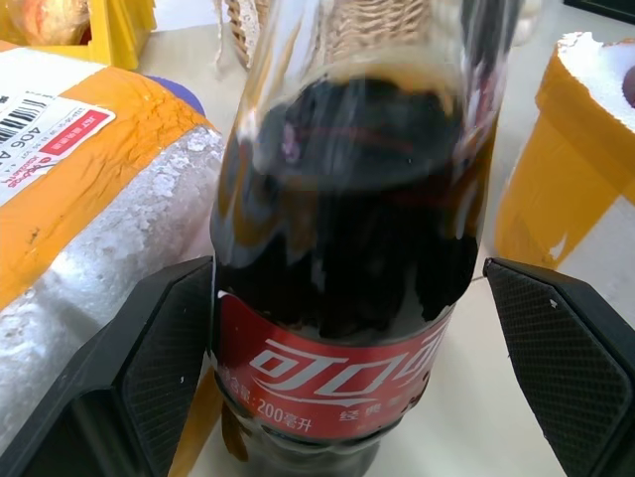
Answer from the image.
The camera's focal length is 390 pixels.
Question: How do the spot at (450, 442) and the spot at (240, 258) compare, which is closer to the camera?
Answer: the spot at (240, 258)

Question: Find the distance between the spot at (257, 358) and the spot at (450, 442).
Answer: 4.0 inches

Question: For the log: distance between the spot at (240, 258) and the spot at (317, 309)?
Answer: 0.7 inches

Question: please estimate depth for the spot at (317, 309)
Answer: 2.5 inches

Question: Checking: how far is the spot at (173, 166) from my camera right now?
Answer: 4.4 inches

Question: In this picture, how far from the camera is the spot at (506, 307)?
Answer: 3.6 inches

Question: Give me the direct distance from the spot at (173, 166) to the spot at (506, 307).
Answer: 3.8 inches

